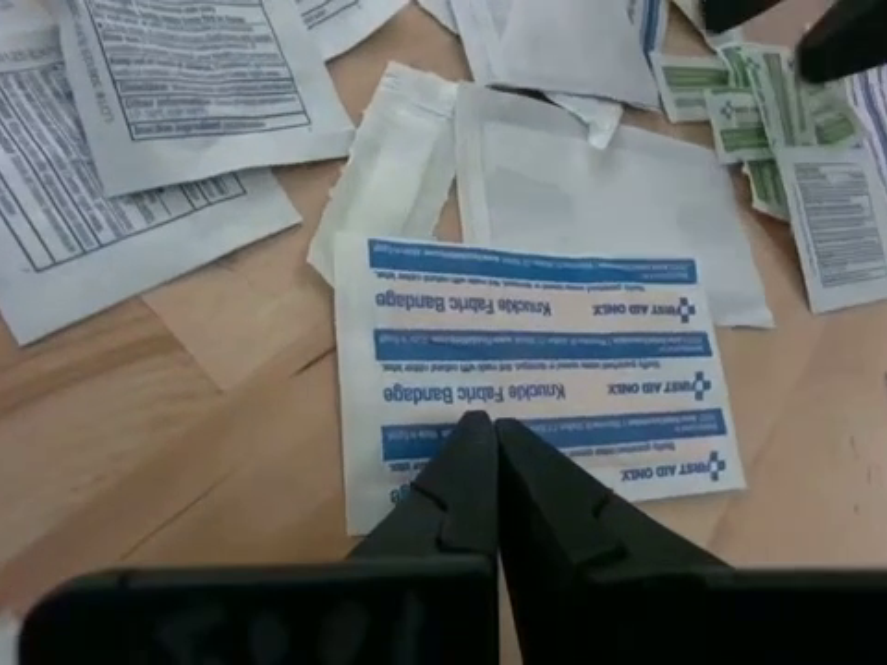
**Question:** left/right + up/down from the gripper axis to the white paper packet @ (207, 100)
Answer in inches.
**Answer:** Go 2.1 inches to the left and 2.3 inches up.

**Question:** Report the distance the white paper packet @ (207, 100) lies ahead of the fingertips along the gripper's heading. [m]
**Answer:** About 0.021 meters, forward only.

